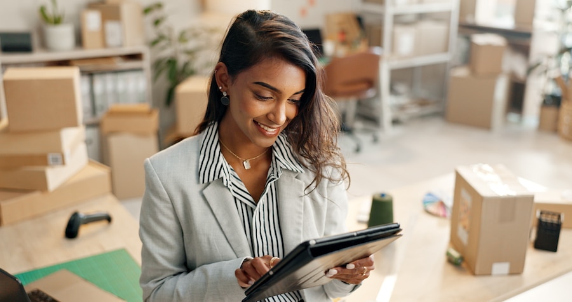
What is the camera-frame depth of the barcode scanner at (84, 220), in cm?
219.1
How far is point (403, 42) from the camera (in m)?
5.254
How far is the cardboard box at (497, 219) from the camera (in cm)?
181.2
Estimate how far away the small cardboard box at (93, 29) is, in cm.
403.9
